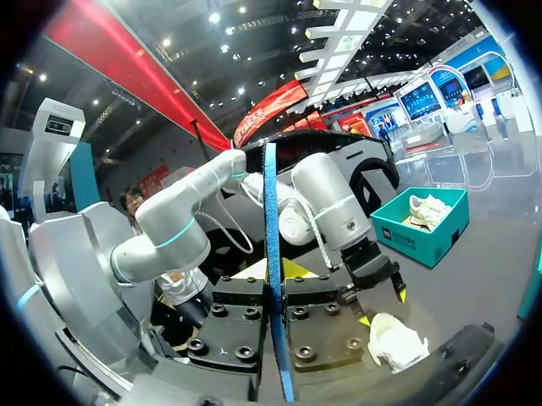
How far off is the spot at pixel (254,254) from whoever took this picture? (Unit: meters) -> 2.68
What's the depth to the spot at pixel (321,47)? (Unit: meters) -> 4.75
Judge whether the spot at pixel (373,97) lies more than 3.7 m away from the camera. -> Yes.
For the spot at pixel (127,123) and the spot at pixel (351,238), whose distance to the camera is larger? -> spot at pixel (127,123)
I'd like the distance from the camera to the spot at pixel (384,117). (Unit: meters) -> 5.96
